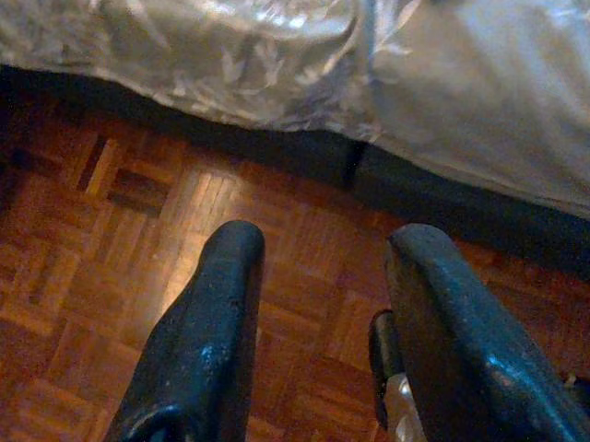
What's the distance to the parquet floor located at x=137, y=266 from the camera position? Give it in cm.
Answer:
72.2 cm
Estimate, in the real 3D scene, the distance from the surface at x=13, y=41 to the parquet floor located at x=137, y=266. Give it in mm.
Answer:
423 mm
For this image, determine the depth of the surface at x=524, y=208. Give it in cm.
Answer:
36.6 cm
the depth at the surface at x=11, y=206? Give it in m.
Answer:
0.788 m
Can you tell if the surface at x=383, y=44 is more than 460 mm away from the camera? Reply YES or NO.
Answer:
NO
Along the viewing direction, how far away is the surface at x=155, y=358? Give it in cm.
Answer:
5.8 cm
